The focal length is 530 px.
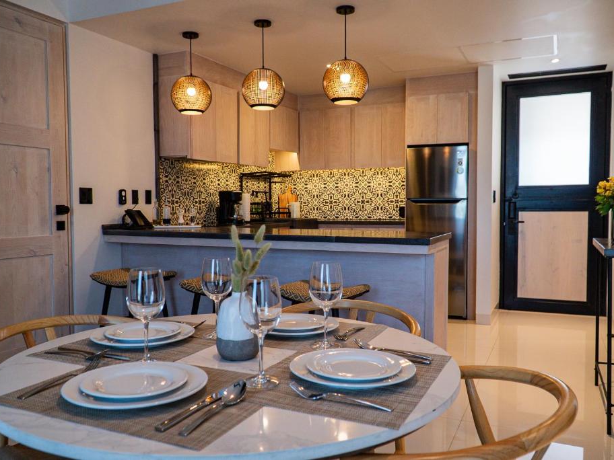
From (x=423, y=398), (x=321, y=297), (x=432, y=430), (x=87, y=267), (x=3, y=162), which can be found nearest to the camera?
(x=423, y=398)

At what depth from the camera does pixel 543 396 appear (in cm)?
307

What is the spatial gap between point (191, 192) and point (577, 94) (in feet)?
12.8

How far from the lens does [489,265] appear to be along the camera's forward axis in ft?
16.4

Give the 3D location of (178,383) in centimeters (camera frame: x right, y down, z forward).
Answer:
(-26, 31, 107)

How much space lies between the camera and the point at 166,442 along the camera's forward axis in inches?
34.3

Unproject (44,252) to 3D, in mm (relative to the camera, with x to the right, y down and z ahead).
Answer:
(-1705, 146, 3430)

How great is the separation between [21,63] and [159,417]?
305 centimetres

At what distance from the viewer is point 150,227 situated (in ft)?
13.2

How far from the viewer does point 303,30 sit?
12.5 feet

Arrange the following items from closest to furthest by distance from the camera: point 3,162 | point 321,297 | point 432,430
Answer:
point 321,297 < point 432,430 < point 3,162

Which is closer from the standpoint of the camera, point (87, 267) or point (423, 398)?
point (423, 398)

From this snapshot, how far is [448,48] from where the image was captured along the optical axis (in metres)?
4.27

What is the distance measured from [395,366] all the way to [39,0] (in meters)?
3.37

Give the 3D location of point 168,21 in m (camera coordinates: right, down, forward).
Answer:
(-0.94, -1.43, 3.61)

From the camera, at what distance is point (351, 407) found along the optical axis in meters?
1.01

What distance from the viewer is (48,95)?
342 cm

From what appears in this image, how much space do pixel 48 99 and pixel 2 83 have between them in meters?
0.32

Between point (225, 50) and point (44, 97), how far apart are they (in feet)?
4.91

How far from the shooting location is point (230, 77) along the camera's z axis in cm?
487

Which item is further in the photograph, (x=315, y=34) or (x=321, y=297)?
(x=315, y=34)

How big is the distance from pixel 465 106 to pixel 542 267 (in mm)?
1868

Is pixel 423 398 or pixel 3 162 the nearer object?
pixel 423 398
